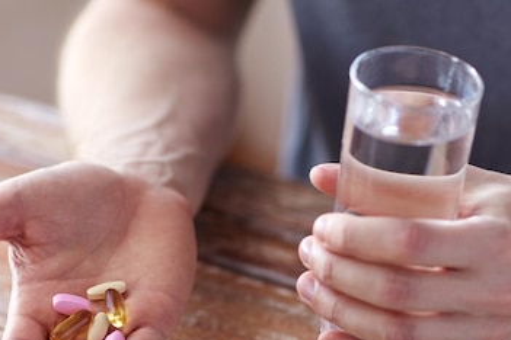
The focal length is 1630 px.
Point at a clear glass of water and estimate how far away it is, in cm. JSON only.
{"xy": [408, 132], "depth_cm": 77.9}
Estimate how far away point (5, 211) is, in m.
0.864
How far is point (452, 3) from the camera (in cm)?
114.6
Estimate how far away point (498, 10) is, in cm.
113.5
